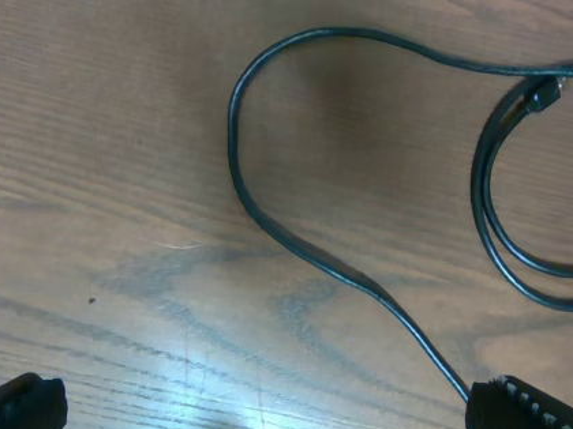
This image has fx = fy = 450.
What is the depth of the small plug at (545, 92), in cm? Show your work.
Real size ≈ 3.0 cm
Opposite edges: (526, 109), (560, 81)
Size in pixels = √((560 − 526)² + (109 − 81)²) = 44 px
Distance = focal length × real size / size in pixels = 450 × 3.0 / 44 = 30.7 cm
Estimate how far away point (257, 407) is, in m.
0.273
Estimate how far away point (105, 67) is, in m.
0.287
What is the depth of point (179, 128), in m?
0.285
